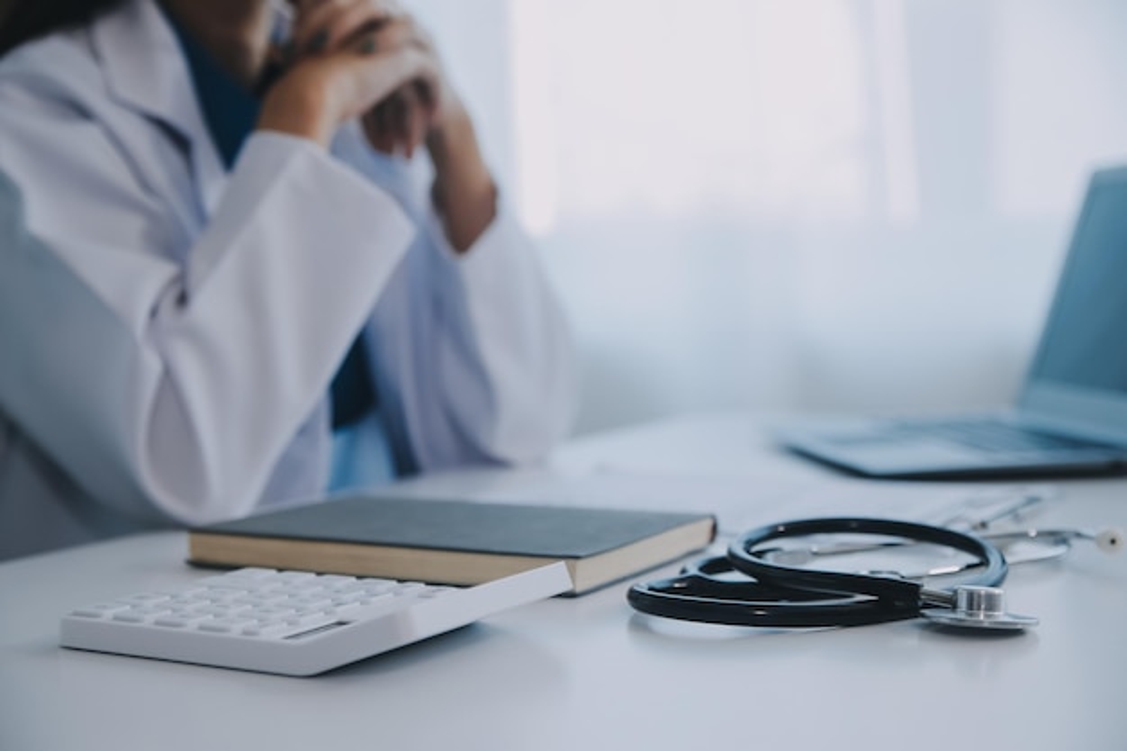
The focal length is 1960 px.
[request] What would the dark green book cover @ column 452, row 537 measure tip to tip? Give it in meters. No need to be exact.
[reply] 0.23 m
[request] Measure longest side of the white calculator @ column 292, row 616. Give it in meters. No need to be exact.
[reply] 0.19 m
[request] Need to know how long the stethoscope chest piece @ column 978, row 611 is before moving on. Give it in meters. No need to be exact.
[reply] 0.04 m
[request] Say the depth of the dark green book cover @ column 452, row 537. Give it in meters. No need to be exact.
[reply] 0.84 m
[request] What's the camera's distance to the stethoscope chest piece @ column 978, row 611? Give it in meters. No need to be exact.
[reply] 0.73 m
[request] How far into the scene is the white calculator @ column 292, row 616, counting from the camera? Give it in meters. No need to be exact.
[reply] 0.74 m
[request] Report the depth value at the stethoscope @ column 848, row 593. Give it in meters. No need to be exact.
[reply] 0.75 m
